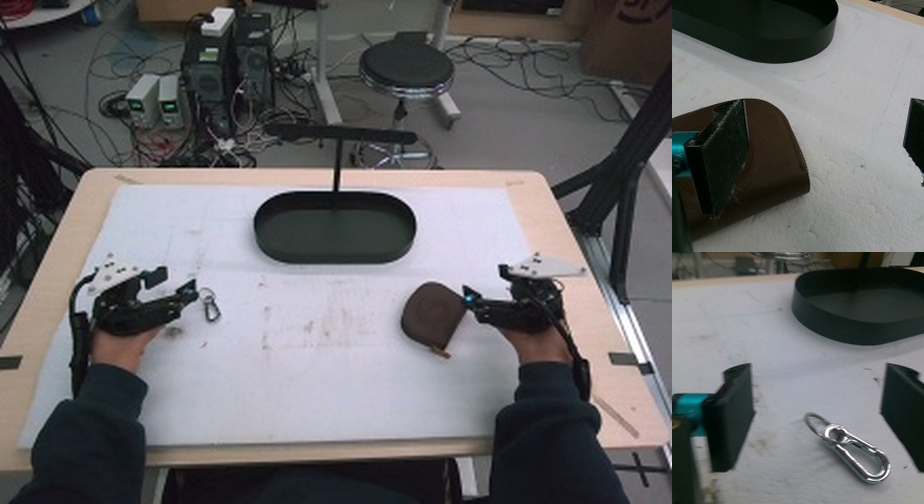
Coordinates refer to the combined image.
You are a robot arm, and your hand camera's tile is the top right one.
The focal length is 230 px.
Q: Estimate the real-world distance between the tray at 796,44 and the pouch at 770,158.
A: Approximately 5.4 inches.
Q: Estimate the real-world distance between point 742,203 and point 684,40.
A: Approximately 8.6 inches.
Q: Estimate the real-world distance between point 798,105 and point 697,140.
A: Approximately 5.6 inches.
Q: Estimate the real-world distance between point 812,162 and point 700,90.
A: Approximately 5.0 inches.
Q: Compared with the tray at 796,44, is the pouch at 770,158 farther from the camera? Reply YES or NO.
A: NO.
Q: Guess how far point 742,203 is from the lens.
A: Approximately 5.3 inches.
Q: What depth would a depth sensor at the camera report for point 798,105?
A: Approximately 8.4 inches.
